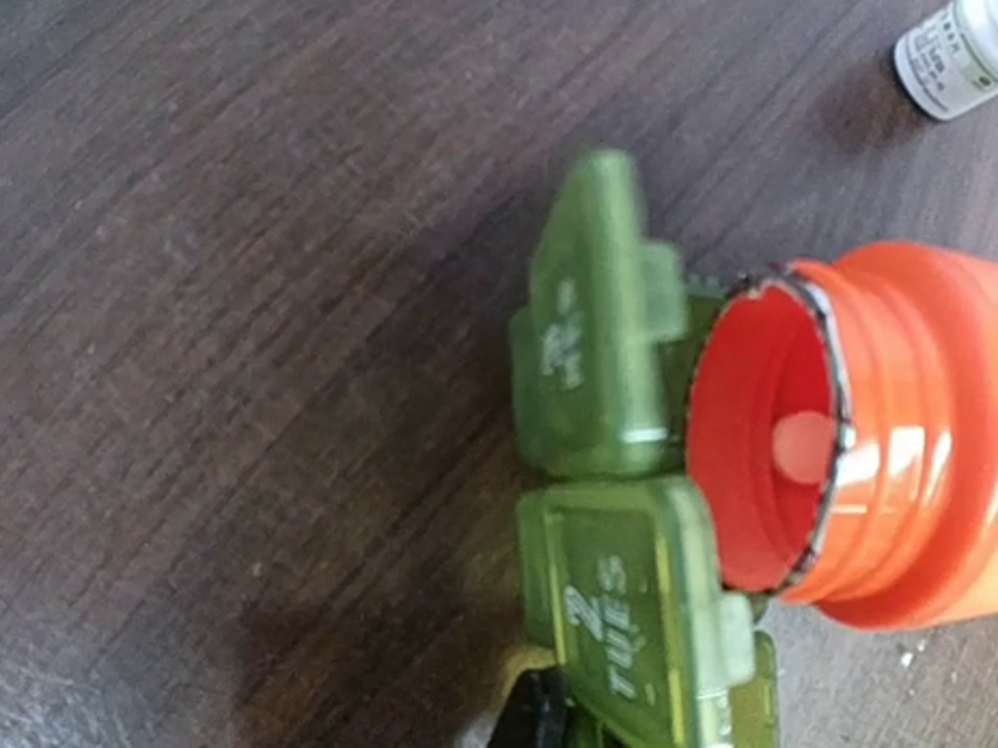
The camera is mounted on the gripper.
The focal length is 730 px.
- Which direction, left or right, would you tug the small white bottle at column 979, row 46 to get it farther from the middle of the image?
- right
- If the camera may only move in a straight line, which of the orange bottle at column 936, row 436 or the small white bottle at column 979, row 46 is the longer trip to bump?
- the small white bottle
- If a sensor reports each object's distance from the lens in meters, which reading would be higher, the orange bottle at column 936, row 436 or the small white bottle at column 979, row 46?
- the small white bottle
